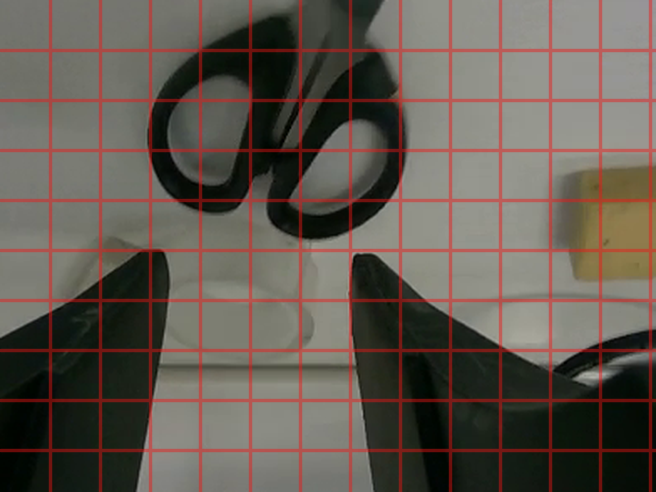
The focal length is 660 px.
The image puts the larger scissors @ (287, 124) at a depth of 6 inches.
